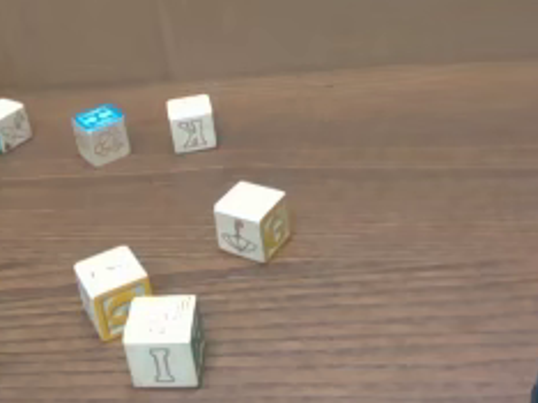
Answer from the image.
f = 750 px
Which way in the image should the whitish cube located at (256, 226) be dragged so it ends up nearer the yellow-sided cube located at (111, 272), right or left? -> left
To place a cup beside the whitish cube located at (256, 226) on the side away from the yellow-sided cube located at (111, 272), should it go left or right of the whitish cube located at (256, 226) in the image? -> right
